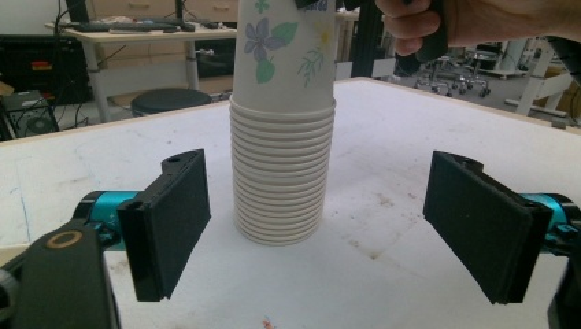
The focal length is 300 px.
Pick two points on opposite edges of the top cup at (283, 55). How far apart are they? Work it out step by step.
Physical span ≈ 5.9 cm
Endpoints: (236, 54), (334, 57)
Apparent span = √((334 − 236)² + (57 − 54)²) = 98 px
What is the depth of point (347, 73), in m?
2.328
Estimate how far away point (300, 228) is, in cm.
22.0
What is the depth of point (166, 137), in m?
0.377
